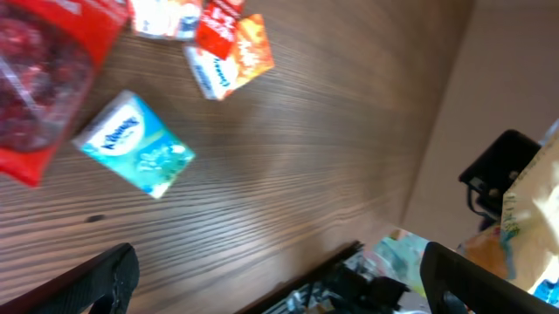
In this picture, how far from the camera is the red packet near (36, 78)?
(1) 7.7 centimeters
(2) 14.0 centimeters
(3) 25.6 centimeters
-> (2) 14.0 centimeters
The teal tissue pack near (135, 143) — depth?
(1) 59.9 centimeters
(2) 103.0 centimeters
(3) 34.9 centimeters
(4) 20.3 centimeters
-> (4) 20.3 centimeters
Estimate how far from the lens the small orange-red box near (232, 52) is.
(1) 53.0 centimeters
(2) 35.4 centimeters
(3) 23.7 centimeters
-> (3) 23.7 centimeters
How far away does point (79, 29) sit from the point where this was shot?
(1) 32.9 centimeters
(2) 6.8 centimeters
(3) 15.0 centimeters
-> (3) 15.0 centimeters
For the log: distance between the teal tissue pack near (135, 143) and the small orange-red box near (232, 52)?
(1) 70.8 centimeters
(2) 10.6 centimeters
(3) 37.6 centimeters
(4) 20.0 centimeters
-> (2) 10.6 centimeters
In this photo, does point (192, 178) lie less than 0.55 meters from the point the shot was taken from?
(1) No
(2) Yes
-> (2) Yes
